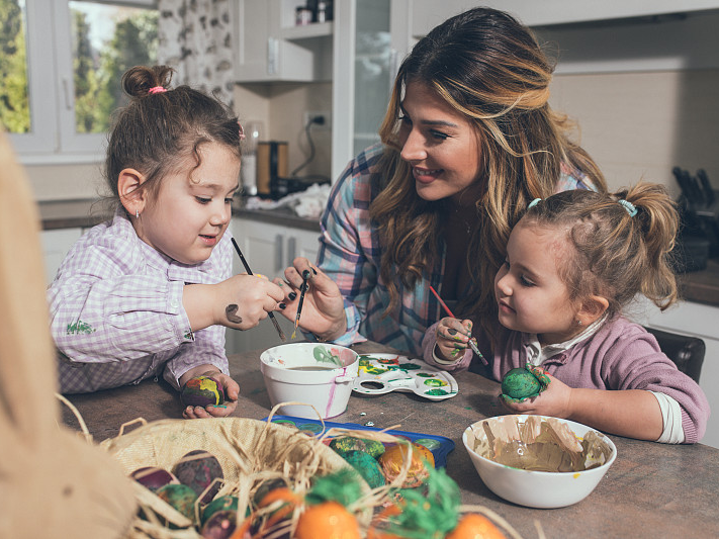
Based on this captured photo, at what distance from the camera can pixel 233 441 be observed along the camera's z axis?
81cm

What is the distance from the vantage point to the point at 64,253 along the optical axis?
9.63 feet

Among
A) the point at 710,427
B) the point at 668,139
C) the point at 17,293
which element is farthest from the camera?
the point at 668,139

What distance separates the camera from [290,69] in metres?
3.76

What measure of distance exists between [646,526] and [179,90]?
45.0 inches

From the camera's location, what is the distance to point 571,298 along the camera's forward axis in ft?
4.08

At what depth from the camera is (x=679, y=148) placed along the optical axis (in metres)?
2.54

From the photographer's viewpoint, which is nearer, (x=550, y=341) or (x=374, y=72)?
(x=550, y=341)

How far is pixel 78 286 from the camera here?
3.65 feet

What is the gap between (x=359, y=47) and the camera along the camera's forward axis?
3252mm

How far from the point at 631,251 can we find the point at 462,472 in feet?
2.00

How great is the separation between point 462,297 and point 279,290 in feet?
1.94

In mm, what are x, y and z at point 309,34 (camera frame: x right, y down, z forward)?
(-259, -1224, 3475)

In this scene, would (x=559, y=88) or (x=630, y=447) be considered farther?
(x=559, y=88)

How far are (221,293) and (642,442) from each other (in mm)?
702

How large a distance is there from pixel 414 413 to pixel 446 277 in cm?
65

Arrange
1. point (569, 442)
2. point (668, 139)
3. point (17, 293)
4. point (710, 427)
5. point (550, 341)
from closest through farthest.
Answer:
point (17, 293) → point (569, 442) → point (550, 341) → point (710, 427) → point (668, 139)

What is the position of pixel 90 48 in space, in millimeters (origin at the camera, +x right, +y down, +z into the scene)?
(-1487, -1225, 3669)

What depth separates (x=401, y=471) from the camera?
74cm

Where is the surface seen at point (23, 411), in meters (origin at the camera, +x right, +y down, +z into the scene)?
(-0.22, 0.09, 0.44)

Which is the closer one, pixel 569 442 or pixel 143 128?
pixel 569 442

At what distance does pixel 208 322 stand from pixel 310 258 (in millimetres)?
1955

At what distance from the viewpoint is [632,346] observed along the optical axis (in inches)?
47.4
